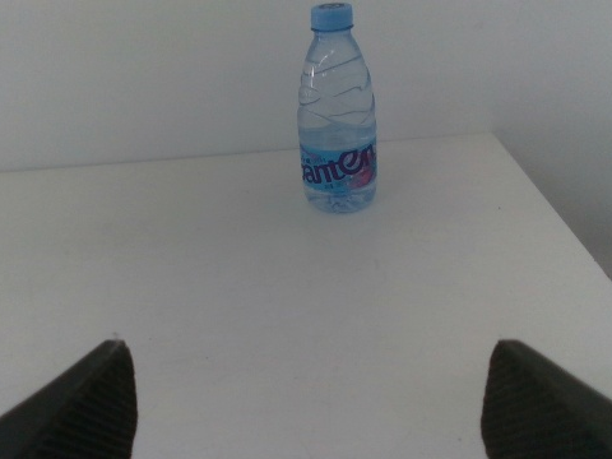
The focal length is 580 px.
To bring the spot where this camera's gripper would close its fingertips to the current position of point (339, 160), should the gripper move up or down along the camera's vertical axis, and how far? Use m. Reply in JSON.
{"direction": "up", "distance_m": 0.088}

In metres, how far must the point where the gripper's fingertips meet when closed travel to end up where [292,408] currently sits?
0.21

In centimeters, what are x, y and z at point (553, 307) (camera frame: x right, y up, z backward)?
(15.8, -5.0, -37.7)

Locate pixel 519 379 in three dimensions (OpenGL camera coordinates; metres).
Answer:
(0.038, -0.026, -0.104)

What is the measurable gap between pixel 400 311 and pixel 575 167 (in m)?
0.39

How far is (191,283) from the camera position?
1.402 ft

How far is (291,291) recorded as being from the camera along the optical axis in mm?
410

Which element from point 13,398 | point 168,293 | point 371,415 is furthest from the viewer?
point 168,293

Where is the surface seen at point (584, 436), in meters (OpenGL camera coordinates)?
(0.040, -0.030, -0.085)

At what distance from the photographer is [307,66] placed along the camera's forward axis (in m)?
0.45

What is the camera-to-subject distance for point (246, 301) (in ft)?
1.32

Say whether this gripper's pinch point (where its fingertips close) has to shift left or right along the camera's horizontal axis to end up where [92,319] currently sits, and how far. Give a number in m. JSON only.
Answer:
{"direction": "left", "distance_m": 0.150}

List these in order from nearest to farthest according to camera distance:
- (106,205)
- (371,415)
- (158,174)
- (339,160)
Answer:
(371,415) → (339,160) → (106,205) → (158,174)

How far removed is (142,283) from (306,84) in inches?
7.88

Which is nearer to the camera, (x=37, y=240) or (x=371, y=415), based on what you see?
(x=371, y=415)

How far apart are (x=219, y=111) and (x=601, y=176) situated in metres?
0.43

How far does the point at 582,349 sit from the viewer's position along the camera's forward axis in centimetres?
34.1

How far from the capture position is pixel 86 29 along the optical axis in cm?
55.8

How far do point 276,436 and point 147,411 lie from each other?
0.08 m

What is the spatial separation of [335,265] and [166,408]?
16.8 centimetres

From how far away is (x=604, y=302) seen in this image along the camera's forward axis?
0.38 m

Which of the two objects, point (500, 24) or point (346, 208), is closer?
point (346, 208)

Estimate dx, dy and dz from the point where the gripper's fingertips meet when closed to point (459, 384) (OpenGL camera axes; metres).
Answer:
(0.084, -0.055, -0.207)

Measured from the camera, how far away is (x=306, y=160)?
487 mm

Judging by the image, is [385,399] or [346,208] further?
[346,208]

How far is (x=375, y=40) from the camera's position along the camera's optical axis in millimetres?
575

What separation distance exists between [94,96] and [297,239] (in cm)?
28.8
